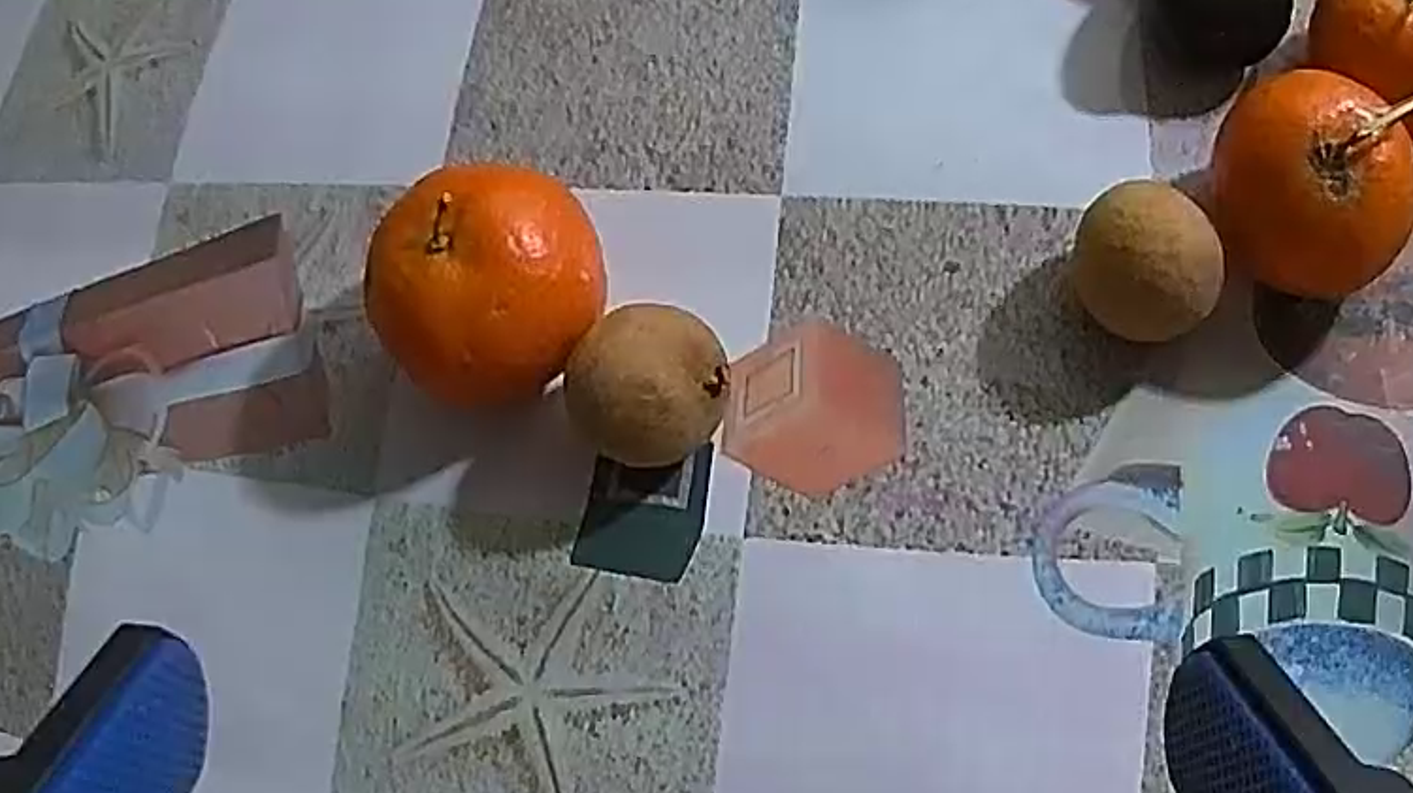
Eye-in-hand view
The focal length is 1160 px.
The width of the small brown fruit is 25 mm.
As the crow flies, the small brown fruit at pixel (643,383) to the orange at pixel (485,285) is 28 mm.
